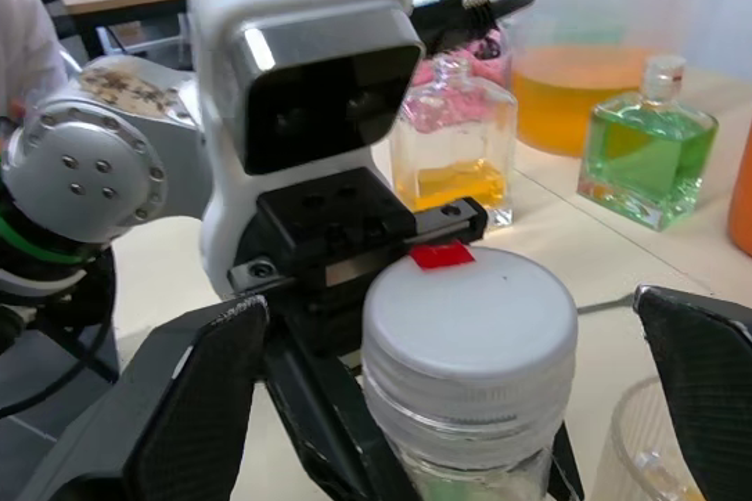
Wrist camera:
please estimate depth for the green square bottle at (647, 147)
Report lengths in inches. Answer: about 16.8 in
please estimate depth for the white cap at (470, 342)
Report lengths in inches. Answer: about 3.5 in
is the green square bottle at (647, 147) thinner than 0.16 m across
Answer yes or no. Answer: yes
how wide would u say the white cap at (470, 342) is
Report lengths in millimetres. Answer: about 37 mm
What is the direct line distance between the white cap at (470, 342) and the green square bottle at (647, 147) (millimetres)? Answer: about 400 mm
